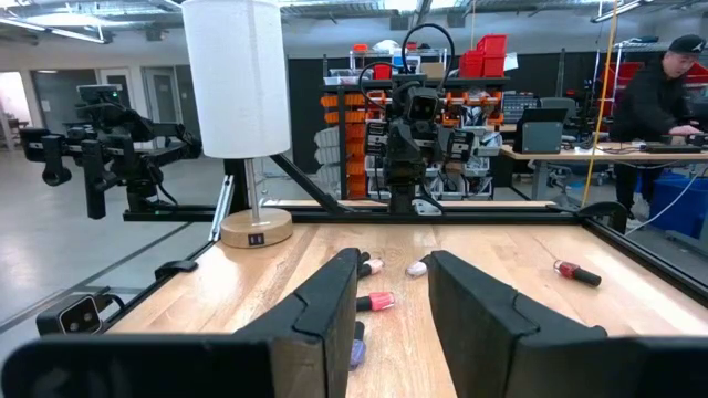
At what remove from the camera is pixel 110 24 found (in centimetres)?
441.7

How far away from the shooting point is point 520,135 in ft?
7.195

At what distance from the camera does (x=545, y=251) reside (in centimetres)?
61.3

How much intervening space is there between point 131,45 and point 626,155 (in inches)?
212.92

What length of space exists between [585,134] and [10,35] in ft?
20.941

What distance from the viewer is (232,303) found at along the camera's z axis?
473mm

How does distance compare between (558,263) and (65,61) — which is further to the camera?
(65,61)

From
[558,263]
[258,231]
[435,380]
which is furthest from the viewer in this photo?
[258,231]

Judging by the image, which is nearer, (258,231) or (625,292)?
(625,292)

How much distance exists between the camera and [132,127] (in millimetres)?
748

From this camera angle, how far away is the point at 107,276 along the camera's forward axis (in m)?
2.392

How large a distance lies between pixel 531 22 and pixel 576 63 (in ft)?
2.604

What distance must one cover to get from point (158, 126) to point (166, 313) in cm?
55.1

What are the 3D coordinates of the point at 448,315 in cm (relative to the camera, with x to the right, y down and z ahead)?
(2.2, 2.8, 8.6)

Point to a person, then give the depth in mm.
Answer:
[653, 94], 2358 mm

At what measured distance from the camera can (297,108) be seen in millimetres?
3946

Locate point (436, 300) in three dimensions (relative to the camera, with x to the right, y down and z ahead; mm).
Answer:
(21, 26, 95)

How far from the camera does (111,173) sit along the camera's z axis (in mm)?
694
